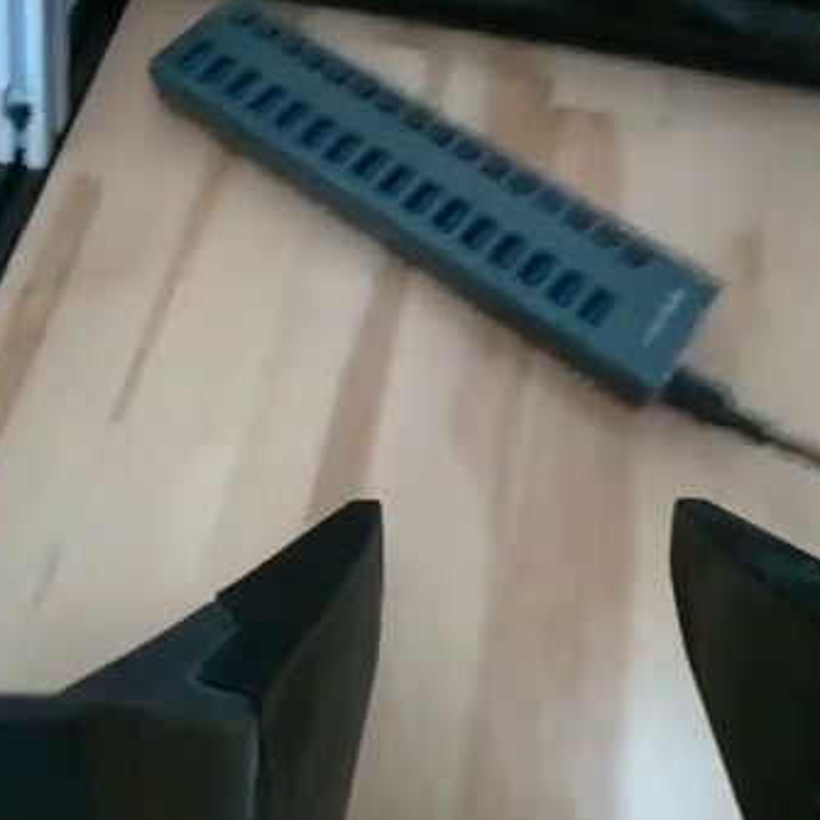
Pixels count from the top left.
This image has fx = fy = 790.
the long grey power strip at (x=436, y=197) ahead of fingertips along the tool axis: 7.7 inches
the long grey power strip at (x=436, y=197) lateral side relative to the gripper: left
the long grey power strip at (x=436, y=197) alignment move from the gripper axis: left by 0.6 inches and up by 1.0 inches
